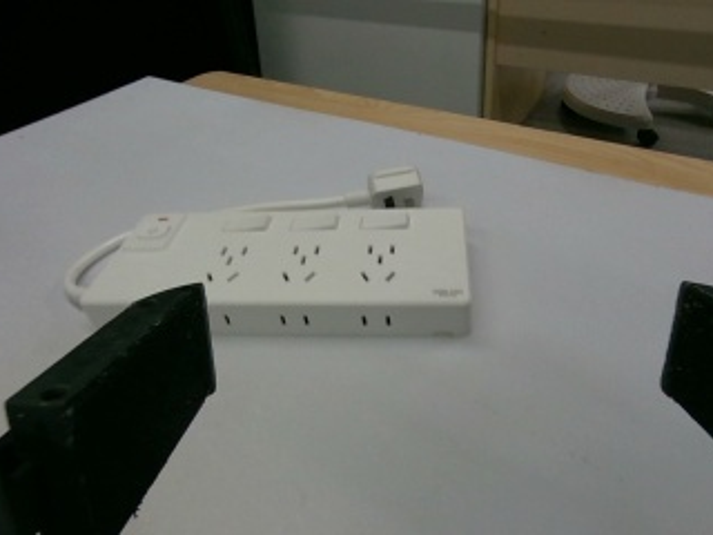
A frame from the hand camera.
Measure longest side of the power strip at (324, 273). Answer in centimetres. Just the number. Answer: 20.9
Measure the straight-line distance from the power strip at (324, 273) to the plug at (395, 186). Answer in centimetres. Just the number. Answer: 8.7
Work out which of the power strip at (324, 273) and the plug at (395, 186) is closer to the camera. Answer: power strip
